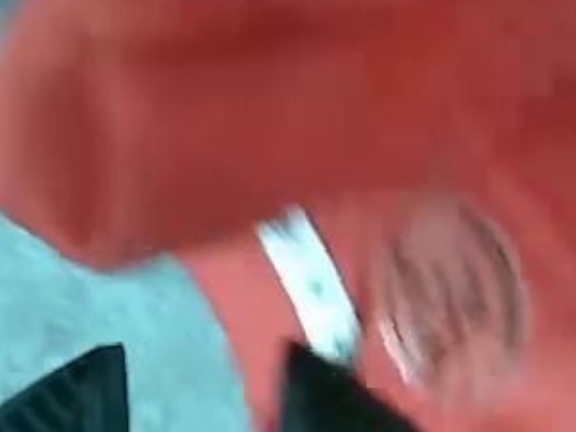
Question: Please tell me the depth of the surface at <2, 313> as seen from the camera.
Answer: 0.179 metres

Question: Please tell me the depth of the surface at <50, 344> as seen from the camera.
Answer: 0.179 metres

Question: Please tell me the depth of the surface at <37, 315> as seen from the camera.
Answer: 0.178 metres

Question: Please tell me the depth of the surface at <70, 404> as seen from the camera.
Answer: 0.114 metres

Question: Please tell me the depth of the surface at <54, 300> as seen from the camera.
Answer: 0.177 metres

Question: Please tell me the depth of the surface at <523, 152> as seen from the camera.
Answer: 0.144 metres

